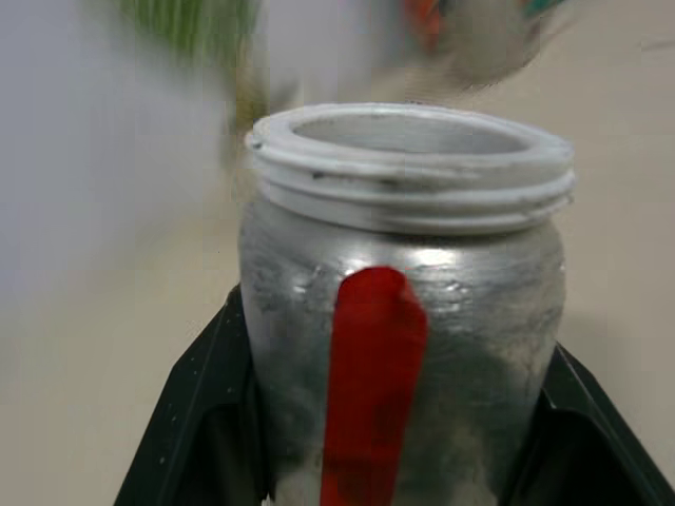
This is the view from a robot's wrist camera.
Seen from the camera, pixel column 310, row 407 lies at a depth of 2.3 inches.
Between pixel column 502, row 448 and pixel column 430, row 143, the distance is 2.3 inches.
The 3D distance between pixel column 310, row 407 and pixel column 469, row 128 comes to 2.4 inches.
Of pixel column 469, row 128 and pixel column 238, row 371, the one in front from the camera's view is pixel column 238, row 371.
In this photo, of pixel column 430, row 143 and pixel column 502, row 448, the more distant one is pixel column 430, row 143.
